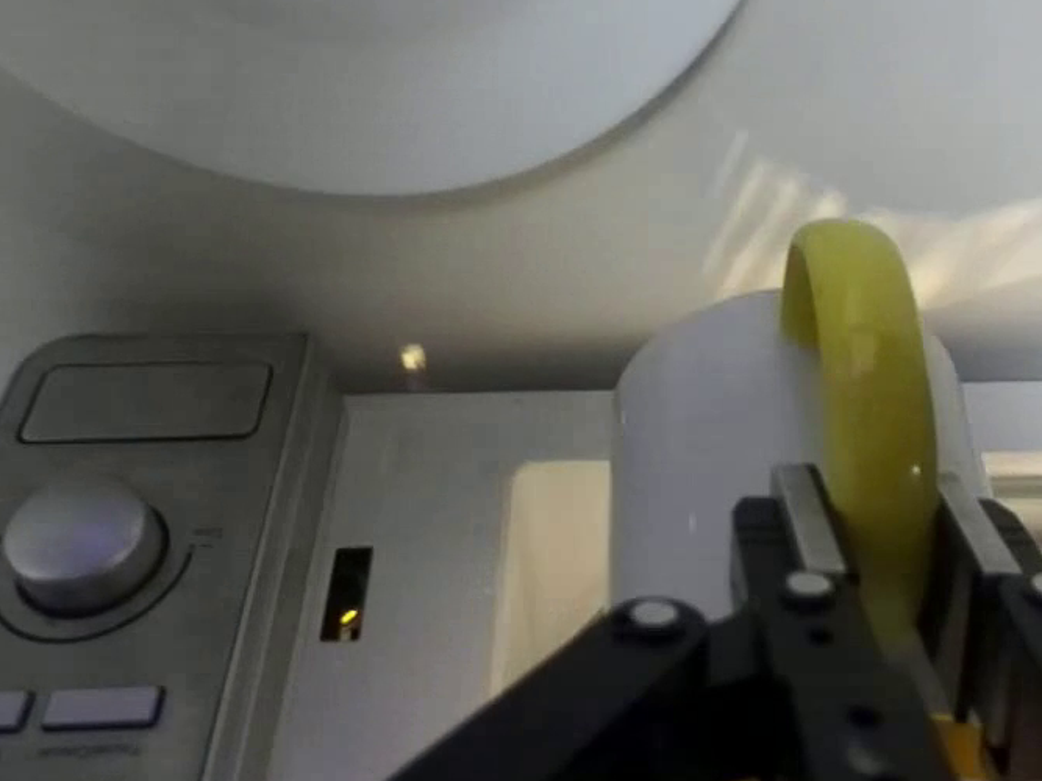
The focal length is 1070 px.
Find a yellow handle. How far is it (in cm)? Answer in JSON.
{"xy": [850, 303], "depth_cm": 16.2}
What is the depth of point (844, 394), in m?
0.155
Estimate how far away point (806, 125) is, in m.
0.272
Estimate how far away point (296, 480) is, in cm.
27.5
